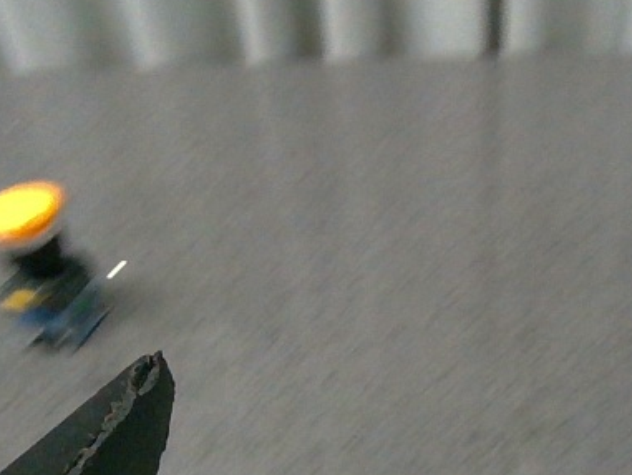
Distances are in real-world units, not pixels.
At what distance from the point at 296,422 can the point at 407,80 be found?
0.38 meters

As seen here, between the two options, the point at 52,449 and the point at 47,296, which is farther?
the point at 47,296

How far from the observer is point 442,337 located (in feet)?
1.02

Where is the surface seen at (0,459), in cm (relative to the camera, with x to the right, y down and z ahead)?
(-13.1, 9.2, 28.6)

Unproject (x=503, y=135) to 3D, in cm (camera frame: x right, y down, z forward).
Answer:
(13.9, -7.6, 47.8)

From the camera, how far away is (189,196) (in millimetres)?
449

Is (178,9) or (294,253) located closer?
(294,253)

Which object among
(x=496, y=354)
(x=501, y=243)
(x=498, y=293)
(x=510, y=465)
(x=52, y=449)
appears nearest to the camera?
(x=52, y=449)

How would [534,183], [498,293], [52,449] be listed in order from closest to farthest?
[52,449] → [498,293] → [534,183]

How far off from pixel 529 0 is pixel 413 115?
0.20m

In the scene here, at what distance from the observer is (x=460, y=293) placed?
0.34m

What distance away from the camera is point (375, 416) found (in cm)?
27.9

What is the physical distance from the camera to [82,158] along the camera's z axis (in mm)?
516

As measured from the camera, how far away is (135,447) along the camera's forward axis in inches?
3.50

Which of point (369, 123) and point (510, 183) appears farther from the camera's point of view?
point (369, 123)

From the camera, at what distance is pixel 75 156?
0.52 metres

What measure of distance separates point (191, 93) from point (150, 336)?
325 mm

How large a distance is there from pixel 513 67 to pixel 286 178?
0.26 meters

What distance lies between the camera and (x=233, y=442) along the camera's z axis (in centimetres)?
27.8

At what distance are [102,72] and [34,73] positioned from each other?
0.07 metres

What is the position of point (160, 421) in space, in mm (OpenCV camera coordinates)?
(-23, 27, 99)

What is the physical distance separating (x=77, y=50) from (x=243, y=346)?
517mm

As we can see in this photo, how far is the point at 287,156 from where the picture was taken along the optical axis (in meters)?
0.48
